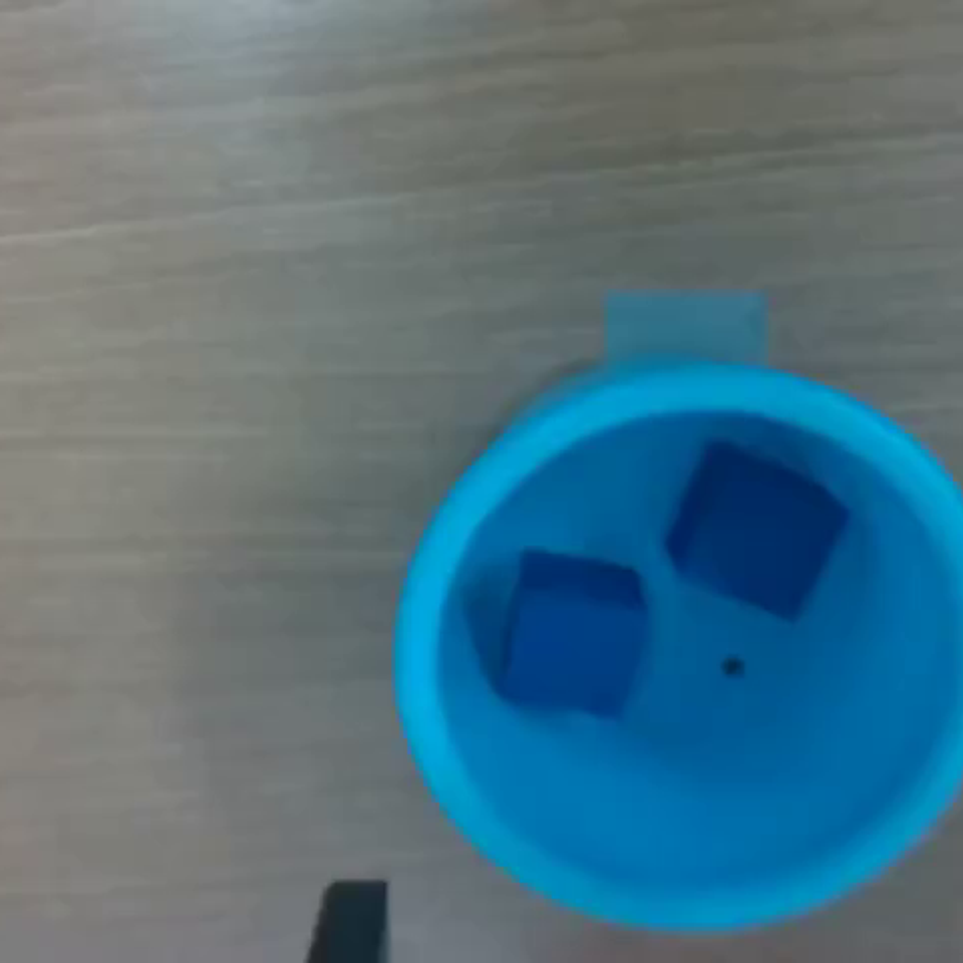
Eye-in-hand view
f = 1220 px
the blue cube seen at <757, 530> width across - 3 centimeters.
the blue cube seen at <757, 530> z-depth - 24 centimeters.
